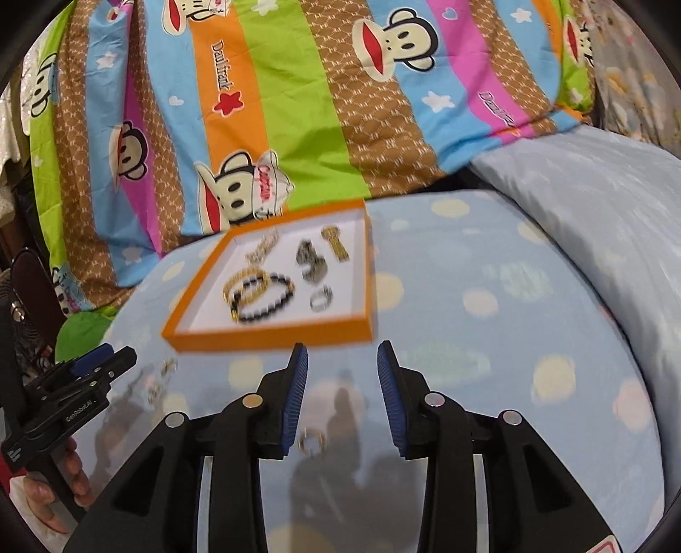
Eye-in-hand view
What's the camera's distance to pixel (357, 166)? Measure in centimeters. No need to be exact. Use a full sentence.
Seen from the camera, pixel (357, 166) lies at a depth of 44 centimeters.
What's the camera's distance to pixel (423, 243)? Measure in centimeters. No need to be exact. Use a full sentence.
Seen from the camera, pixel (423, 243) lies at a depth of 27 centimeters.
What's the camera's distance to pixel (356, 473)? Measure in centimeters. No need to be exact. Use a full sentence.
Seen from the camera, pixel (356, 473) lies at a depth of 13 centimeters.
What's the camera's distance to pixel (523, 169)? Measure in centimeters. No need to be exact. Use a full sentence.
Seen from the camera, pixel (523, 169) lies at a depth of 28 centimeters.
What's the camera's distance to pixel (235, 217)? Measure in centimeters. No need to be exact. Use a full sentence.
Seen from the camera, pixel (235, 217) lies at a depth of 48 centimeters.
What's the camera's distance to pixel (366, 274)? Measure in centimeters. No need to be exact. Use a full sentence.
Seen from the camera, pixel (366, 274) lies at a depth of 22 centimeters.
